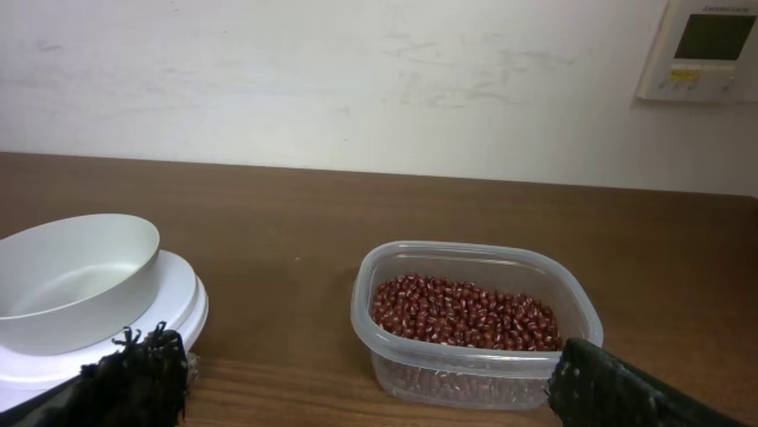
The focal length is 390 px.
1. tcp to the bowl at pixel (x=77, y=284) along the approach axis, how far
18.1 cm
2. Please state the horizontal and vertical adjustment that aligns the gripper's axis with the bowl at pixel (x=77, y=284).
24.1 cm to the left / 10.8 cm down
